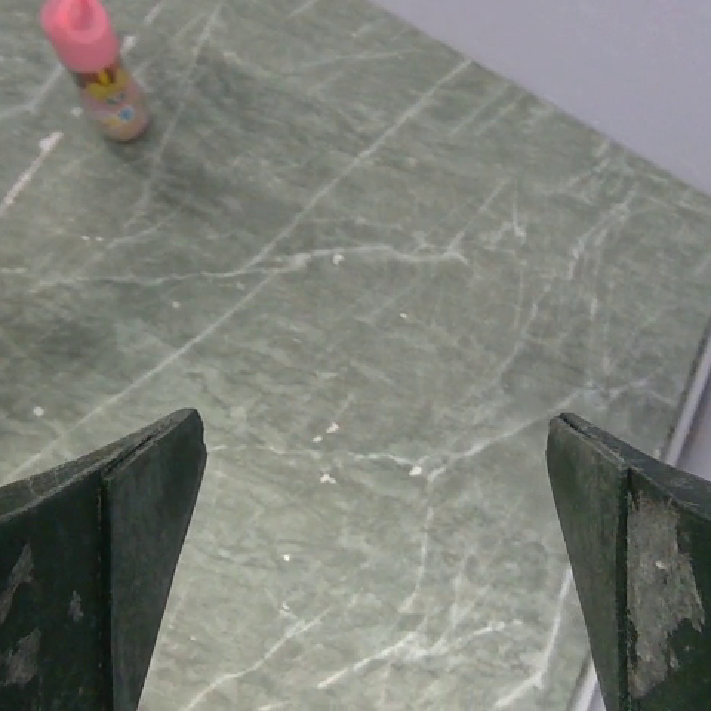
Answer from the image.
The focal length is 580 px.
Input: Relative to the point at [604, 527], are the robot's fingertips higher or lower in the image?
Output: In the image, the robot's fingertips appear higher than the point at [604, 527].
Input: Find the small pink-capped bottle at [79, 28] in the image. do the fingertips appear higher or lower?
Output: The fingertips are lower in the image.
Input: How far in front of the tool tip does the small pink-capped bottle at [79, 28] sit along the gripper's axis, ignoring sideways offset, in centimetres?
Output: 32.6 centimetres or so.
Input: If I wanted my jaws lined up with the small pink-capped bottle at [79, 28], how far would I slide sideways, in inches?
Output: Roughly 8.3 inches left.
